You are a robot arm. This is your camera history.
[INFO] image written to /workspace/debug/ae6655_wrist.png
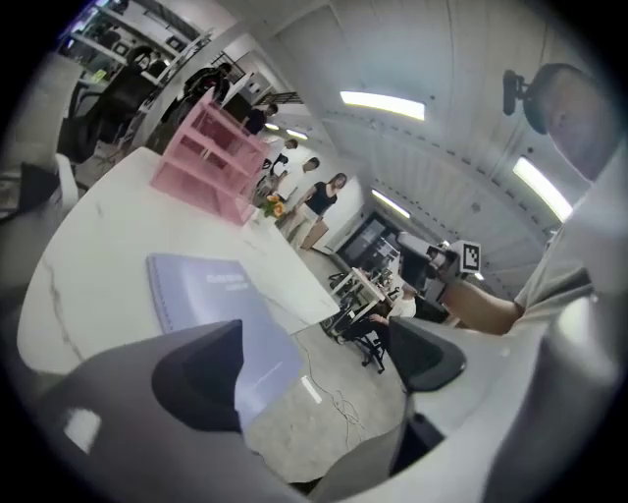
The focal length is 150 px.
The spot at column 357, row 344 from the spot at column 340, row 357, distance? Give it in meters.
0.60 m.
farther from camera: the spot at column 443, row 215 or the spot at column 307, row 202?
The spot at column 443, row 215.
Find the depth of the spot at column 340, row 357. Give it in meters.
1.47 m.
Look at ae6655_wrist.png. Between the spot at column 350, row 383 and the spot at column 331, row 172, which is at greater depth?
The spot at column 331, row 172.
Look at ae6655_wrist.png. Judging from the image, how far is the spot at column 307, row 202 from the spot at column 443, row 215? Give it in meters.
2.94 m.
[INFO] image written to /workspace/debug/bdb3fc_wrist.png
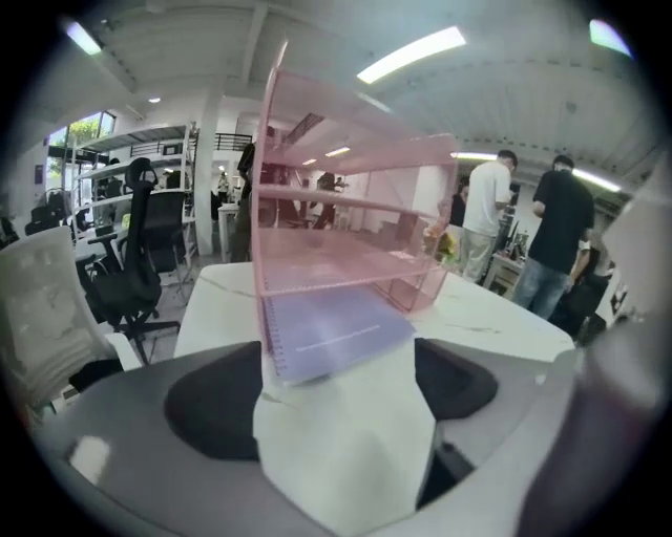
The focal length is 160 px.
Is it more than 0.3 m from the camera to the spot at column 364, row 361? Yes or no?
No.
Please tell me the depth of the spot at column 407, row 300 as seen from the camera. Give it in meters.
0.26 m.
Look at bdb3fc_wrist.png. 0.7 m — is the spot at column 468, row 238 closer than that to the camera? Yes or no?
No.
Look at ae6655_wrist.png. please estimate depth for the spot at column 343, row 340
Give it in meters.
1.70 m.
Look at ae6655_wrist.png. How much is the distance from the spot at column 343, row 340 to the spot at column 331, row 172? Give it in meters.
3.85 m.
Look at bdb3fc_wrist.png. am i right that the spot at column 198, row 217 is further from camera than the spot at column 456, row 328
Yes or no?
Yes.
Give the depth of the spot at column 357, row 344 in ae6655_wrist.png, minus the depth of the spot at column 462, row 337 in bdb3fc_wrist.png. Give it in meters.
1.73 m.
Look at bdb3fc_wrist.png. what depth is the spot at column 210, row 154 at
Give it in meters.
1.65 m.
